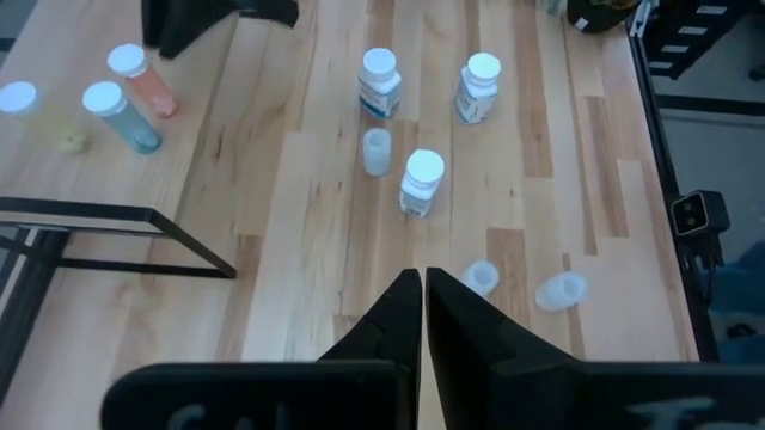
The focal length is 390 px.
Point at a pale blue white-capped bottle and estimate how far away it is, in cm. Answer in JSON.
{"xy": [108, 103], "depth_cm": 27.5}
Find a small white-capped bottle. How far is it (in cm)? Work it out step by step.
Position in the image: (476, 91)
Edge pixels: (470, 123), (485, 53)
Apparent size = √((485 - 470)² + (123 - 53)²) = 72 px
Real size ≈ 8.9 cm
Depth = focal length × real size / apparent size = 390 × 8.9 / 72 = 48.2 cm
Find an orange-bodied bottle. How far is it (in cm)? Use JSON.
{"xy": [132, 66], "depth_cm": 28.8}
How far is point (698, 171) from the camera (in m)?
1.477
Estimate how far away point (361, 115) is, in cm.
52.7
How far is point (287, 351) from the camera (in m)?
0.413
